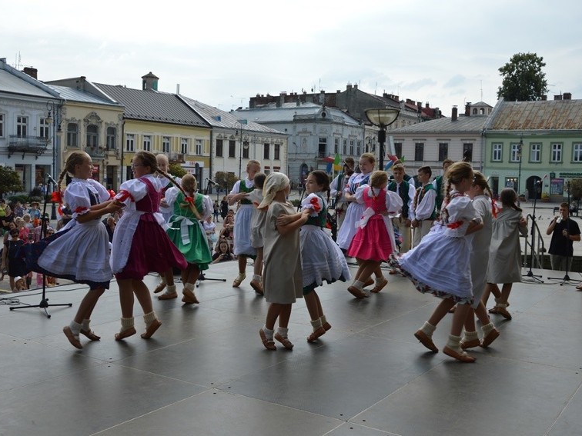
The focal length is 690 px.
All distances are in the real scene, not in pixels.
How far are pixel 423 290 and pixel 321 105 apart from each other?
74181 millimetres

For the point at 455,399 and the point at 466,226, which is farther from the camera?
the point at 466,226

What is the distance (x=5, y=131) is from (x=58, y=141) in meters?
3.95

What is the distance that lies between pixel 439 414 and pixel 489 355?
5.82 feet

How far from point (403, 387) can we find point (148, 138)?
52051 mm

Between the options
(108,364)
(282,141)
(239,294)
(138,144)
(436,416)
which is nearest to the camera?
(436,416)

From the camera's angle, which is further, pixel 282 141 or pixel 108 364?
pixel 282 141

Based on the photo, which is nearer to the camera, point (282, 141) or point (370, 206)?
point (370, 206)

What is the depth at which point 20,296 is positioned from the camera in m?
8.69

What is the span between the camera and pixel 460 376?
18.7 ft

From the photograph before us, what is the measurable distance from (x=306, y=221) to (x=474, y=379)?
1991mm

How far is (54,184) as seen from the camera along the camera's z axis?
792 centimetres

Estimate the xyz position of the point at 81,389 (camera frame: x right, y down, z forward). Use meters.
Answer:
(-1.57, 1.29, 5.19)

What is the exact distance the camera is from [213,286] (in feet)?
32.6

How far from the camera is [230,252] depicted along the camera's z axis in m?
17.2

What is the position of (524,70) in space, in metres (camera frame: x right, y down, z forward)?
(22.83, -14.44, 67.42)

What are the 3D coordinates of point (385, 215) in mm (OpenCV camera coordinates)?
(1312, -32, 9605)

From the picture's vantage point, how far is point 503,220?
853 cm

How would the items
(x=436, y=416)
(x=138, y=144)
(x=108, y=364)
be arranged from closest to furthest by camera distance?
(x=436, y=416) → (x=108, y=364) → (x=138, y=144)

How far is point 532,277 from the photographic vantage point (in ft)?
36.6

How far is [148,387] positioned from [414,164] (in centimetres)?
6182

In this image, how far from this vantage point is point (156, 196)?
21.5 ft

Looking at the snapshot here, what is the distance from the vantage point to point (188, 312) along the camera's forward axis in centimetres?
805
